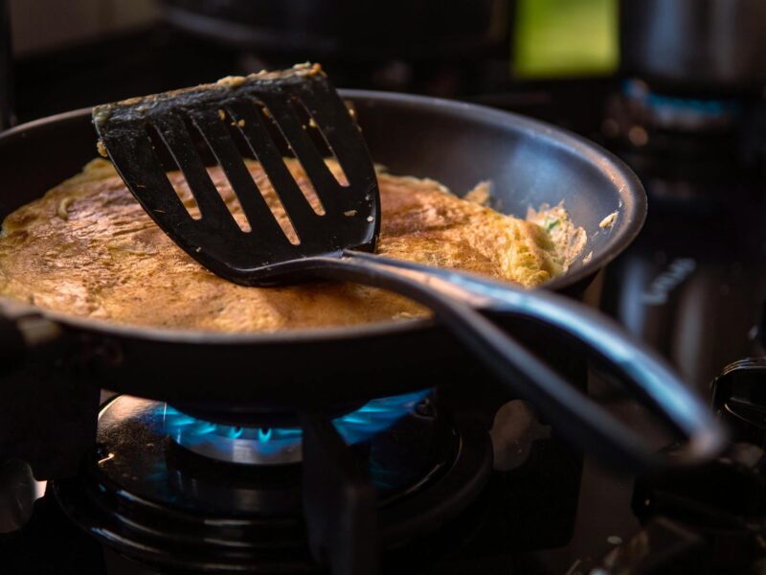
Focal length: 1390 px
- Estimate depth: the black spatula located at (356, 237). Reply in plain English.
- I'd estimate 55cm.
